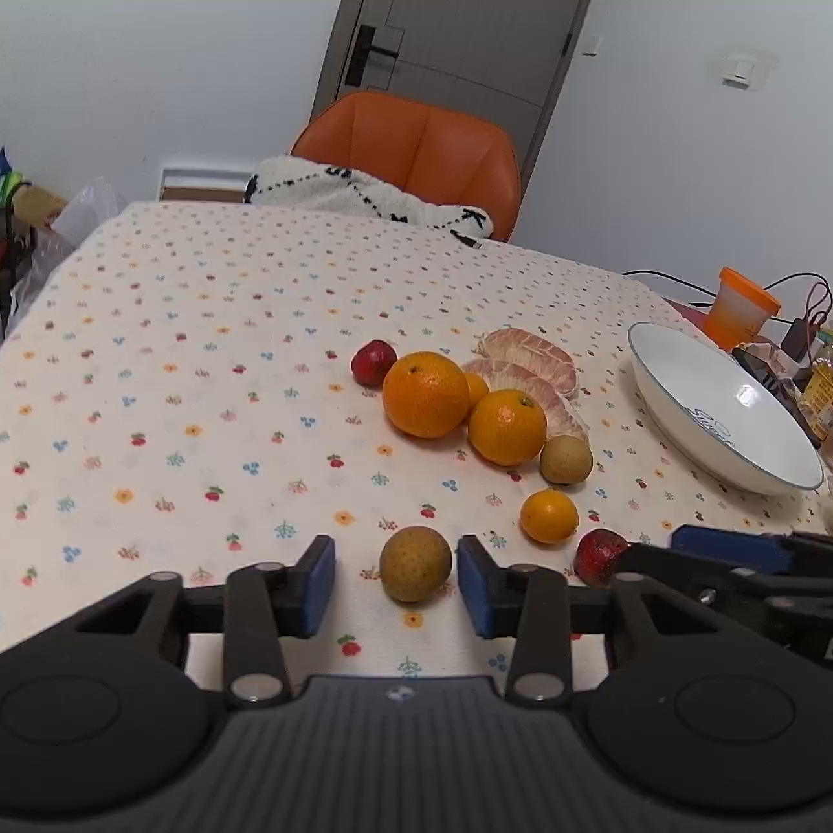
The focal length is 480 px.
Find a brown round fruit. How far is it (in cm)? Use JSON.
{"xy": [415, 564], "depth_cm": 15.8}
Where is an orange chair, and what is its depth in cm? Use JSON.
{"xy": [410, 149], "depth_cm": 90.1}
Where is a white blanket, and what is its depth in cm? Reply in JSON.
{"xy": [365, 195], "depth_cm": 82.3}
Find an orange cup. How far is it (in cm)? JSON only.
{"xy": [740, 308], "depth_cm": 51.2}
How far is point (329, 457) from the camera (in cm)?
21.4
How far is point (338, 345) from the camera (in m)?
0.288
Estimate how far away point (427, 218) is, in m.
0.859
